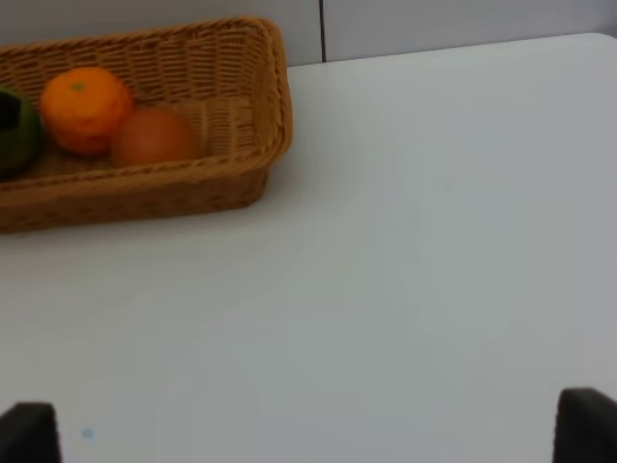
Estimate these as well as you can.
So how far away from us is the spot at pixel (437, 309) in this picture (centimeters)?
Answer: Approximately 46.6 cm.
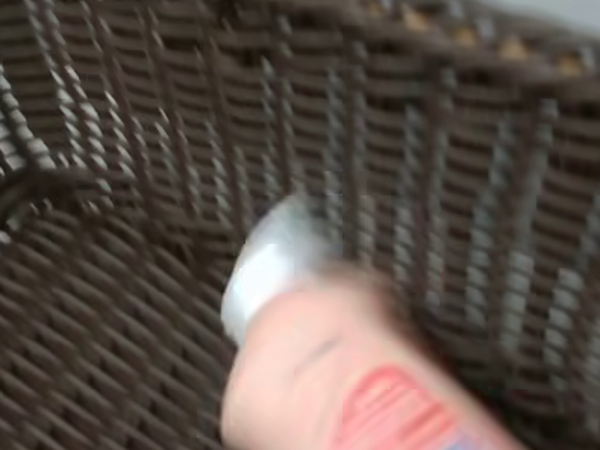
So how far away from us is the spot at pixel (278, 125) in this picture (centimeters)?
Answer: Approximately 24.4 cm.
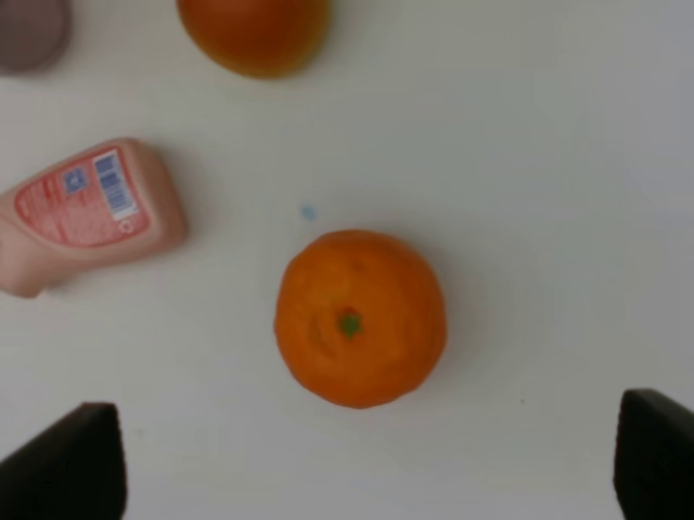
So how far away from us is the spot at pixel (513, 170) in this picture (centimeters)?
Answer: Approximately 31.0 cm.
